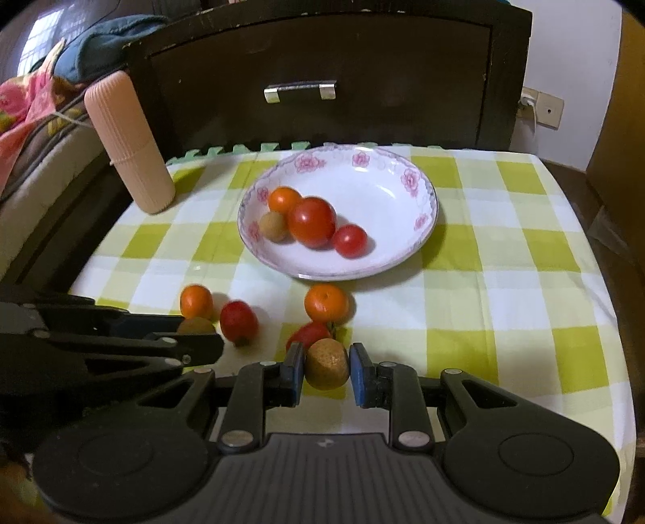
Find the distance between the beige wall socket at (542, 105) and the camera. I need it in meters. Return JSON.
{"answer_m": 0.529}
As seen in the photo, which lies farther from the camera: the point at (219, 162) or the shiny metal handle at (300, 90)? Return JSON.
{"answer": "point at (219, 162)"}
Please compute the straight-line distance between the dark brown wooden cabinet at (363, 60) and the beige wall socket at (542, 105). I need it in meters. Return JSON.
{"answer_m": 0.610}
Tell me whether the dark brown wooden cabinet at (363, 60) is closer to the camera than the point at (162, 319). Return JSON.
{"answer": false}
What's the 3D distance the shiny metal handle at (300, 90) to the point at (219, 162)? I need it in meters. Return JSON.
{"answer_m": 0.157}
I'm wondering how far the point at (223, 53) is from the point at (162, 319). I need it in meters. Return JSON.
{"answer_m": 0.344}
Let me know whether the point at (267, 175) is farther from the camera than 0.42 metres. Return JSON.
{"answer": false}
